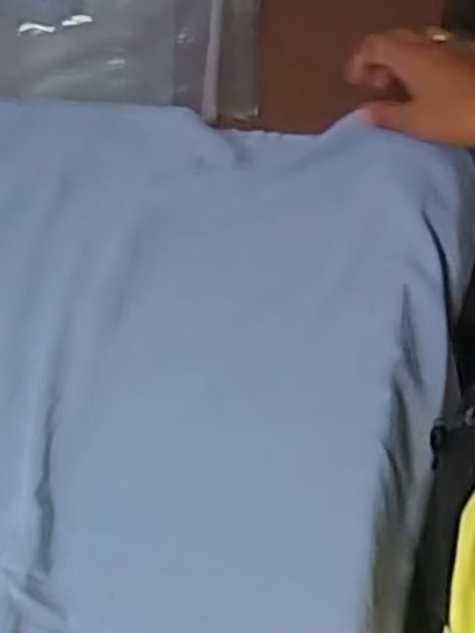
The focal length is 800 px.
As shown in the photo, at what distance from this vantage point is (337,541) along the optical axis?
19.13 inches

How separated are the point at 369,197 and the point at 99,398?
9.32 inches

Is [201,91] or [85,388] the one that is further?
[201,91]

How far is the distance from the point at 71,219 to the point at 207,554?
24.9 centimetres

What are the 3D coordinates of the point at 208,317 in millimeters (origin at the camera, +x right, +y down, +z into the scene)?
(-20, 0, 540)

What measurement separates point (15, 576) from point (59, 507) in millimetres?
43

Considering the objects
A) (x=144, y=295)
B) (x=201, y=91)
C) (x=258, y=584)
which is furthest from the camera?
(x=201, y=91)

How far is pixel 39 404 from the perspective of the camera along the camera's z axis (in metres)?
0.518

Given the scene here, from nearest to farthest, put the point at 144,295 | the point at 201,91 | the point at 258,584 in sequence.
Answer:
the point at 258,584 < the point at 144,295 < the point at 201,91

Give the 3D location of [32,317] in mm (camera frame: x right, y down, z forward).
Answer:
(-141, 0, 548)

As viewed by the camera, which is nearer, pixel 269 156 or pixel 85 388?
pixel 85 388

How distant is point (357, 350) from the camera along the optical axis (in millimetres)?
524

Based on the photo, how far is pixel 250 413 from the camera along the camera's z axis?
516mm

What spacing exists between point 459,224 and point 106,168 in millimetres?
266

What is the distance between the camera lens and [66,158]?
598 mm

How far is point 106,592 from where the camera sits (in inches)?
18.63

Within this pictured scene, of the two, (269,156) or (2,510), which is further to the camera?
(269,156)

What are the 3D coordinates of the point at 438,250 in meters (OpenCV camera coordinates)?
(0.141, -0.048, 0.563)

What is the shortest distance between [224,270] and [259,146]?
0.110 meters

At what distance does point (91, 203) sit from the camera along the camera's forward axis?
577 millimetres

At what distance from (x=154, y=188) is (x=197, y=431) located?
0.594ft

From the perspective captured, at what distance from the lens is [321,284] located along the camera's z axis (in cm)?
54.7

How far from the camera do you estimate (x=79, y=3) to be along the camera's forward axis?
66.8 centimetres
